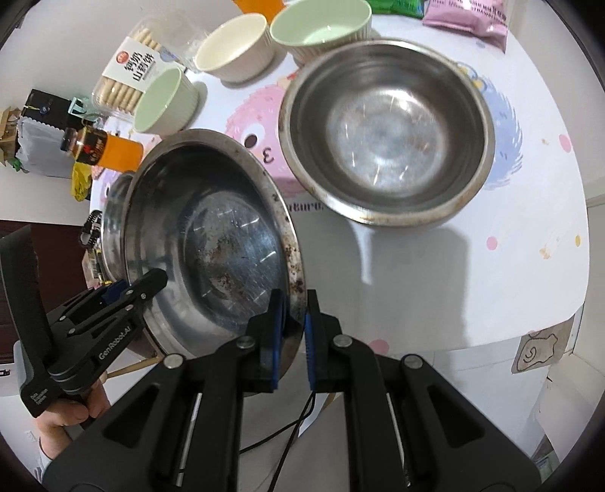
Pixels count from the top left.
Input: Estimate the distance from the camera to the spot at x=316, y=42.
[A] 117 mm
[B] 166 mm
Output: [B] 166 mm
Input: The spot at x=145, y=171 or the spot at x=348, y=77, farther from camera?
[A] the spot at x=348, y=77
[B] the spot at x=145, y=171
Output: [A] the spot at x=348, y=77
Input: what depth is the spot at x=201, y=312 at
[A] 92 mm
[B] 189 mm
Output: [B] 189 mm
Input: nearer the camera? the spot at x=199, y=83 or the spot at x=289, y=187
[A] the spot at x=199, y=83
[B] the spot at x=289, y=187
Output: [B] the spot at x=289, y=187
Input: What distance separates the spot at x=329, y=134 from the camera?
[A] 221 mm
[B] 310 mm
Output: [A] 221 mm
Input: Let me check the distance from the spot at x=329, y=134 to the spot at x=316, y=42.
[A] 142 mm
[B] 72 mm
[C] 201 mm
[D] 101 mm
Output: [D] 101 mm
